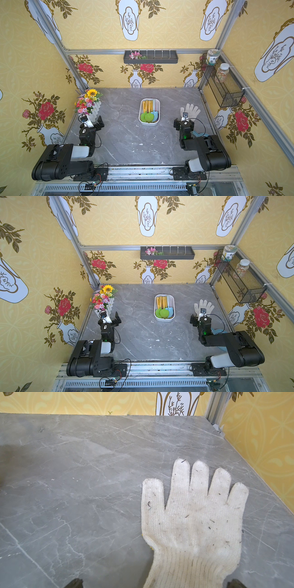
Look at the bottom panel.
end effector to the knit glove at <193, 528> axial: 9.2 centimeters
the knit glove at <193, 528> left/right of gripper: Right
